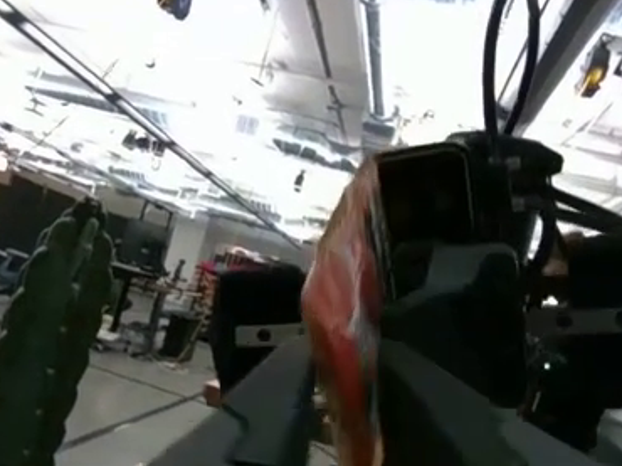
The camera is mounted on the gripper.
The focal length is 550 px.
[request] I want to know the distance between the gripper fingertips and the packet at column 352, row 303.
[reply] 1.8 centimeters.
